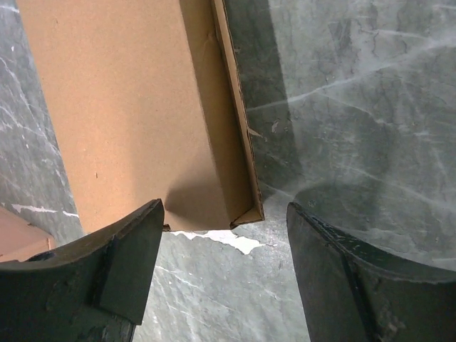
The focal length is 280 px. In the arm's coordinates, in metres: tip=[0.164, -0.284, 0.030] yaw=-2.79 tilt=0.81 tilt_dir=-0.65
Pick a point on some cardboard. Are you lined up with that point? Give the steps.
Cardboard: pixel (147, 119)
Spot straight below the gripper: (229, 208)
Offset right in the image ~ -0.042 m
Offset up in the image ~ 0.047 m
Image right, in the arm's axes = (cos(yaw), sin(yaw)) = (cos(-2.79), sin(-2.79)) = (-0.939, -0.344)
Image up, in the arm's axes = (-sin(yaw), cos(yaw)) = (0.344, -0.939)
Move = offset right * image right + offset up * image up = -0.042 * (-0.939, -0.344) + 0.047 * (0.344, -0.939) = (0.056, -0.030) m
Goal = tip + move = (0.164, -0.284) + (0.056, -0.030) = (0.220, -0.314) m
Distance to move = sqrt(0.056**2 + (-0.030)**2) = 0.064 m
Lined up (within 0.02 m)? 0.064 >= 0.02, so no
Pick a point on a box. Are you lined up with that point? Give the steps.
Box: pixel (23, 240)
Spot straight below the gripper: (229, 208)
Offset right in the image ~ -0.251 m
Offset up in the image ~ -0.078 m
Image right, in the arm's axes = (cos(yaw), sin(yaw)) = (cos(-2.79), sin(-2.79)) = (-0.939, -0.344)
Image up, in the arm's axes = (-sin(yaw), cos(yaw)) = (0.344, -0.939)
Move = offset right * image right + offset up * image up = -0.251 * (-0.939, -0.344) + (-0.078) * (0.344, -0.939) = (0.209, 0.160) m
Goal = tip + move = (0.164, -0.284) + (0.209, 0.160) = (0.373, -0.124) m
Distance to move = sqrt(0.209**2 + 0.160**2) = 0.263 m
Lined up (within 0.02 m)? 0.263 >= 0.02, so no
